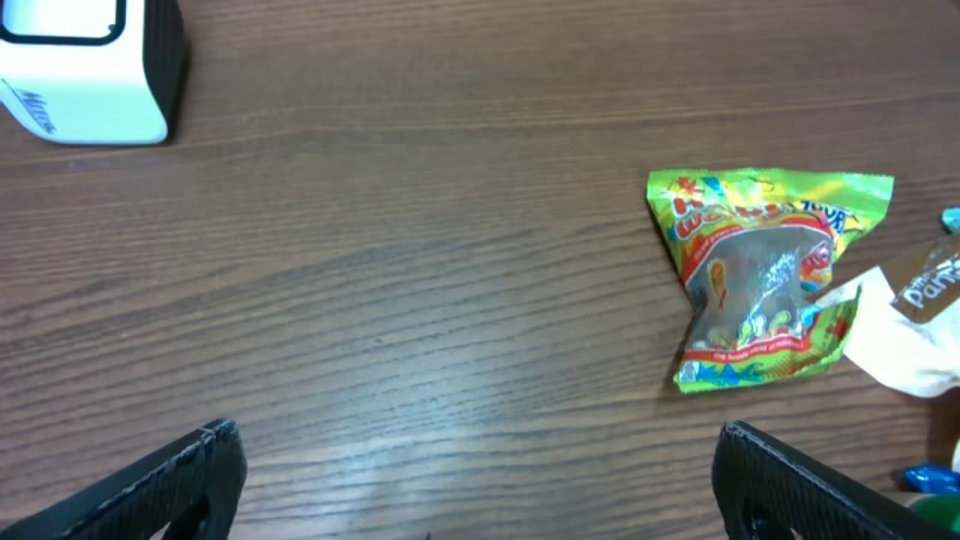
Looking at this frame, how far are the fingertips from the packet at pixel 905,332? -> It measures 34.2 centimeters.
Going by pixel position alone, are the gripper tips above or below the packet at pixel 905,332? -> The gripper tips appear below the packet at pixel 905,332 in the picture.
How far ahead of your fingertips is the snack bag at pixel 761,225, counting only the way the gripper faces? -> 19.5 centimeters from the fingertips.
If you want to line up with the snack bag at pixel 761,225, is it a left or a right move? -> Right for the snack bag at pixel 761,225.
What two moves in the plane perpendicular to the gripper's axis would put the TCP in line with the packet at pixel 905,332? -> In the end effector's frame, pointing the fingers straight at the packet at pixel 905,332 calls for a shift of 27.0 centimeters to the right and 9.2 centimeters down.
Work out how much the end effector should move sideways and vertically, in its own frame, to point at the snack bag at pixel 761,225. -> Go 16.5 centimeters to the right and 2.3 centimeters down.
